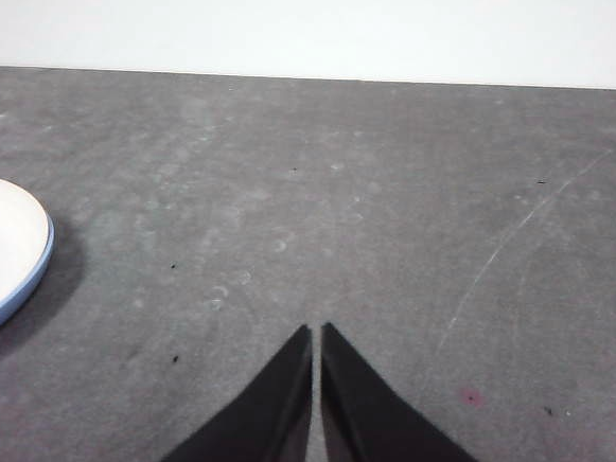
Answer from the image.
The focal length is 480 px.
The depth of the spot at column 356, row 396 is 8.5 cm.
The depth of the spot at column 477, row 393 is 24.8 cm.
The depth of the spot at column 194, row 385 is 25.1 cm.
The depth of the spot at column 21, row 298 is 28.0 cm.
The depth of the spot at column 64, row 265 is 33.4 cm.
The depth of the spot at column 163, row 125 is 54.5 cm.
